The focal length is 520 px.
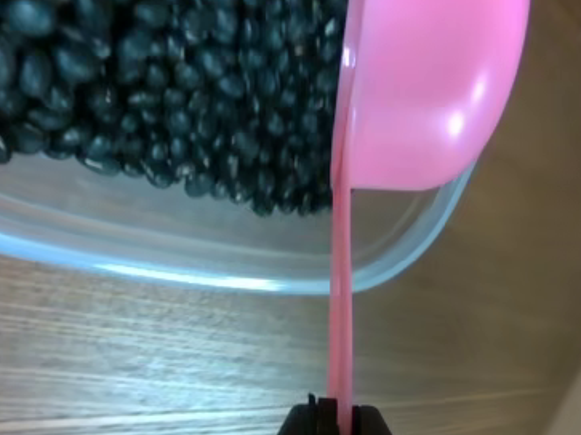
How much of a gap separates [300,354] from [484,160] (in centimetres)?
14.9

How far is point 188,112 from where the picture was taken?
0.156 metres

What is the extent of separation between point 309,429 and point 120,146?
0.101m

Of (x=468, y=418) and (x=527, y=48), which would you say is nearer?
(x=527, y=48)

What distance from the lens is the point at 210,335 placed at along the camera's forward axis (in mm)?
236

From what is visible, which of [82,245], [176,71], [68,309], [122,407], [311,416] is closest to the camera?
[311,416]

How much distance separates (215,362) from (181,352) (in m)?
0.019

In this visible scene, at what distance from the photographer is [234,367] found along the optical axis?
0.250 meters

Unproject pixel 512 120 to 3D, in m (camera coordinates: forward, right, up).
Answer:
(0.288, 0.127, 0.055)

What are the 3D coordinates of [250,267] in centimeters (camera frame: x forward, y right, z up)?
(14.4, -1.1, -1.4)

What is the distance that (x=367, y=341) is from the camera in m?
0.296

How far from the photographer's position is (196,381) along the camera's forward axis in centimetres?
24.1

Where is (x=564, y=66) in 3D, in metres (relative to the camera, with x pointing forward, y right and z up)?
(0.294, 0.161, 0.089)

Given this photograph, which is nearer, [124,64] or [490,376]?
[124,64]

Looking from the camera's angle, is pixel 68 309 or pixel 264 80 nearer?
pixel 264 80

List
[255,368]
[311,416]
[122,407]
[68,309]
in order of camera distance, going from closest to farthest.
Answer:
[311,416], [68,309], [122,407], [255,368]

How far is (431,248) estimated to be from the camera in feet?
0.962

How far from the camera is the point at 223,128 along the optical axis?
0.163m

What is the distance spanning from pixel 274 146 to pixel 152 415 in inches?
5.56

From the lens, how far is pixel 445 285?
1.031 feet

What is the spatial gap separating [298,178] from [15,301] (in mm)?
107

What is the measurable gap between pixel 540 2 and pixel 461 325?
20.2 cm

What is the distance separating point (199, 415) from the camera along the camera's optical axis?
0.822 ft
